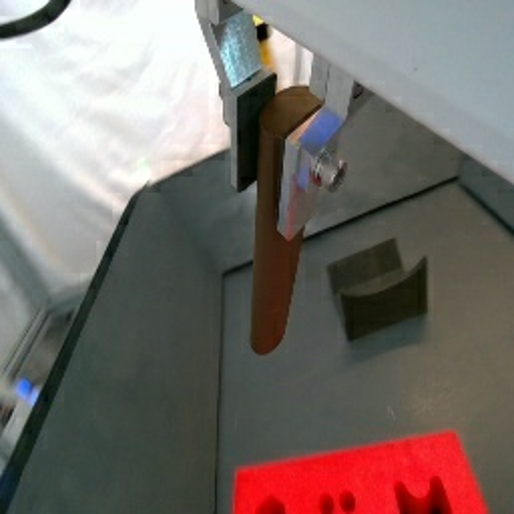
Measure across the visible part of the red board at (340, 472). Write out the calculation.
Actual size ~ 22.6 cm
Opposite edges: (237, 472), (470, 472)
Apparent size = 470 - 237 = 233 px
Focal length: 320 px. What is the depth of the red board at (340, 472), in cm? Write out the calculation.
Depth = focal length * actual size / apparent size = 320 * 22.6 / 233 = 31.0 cm
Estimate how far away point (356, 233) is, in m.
0.62
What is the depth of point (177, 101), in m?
0.76
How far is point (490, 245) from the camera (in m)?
0.49
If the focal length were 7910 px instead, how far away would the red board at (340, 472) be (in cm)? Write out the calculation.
Depth = focal length * actual size / apparent size = 7910 * 22.6 / 233 = 767.2 cm
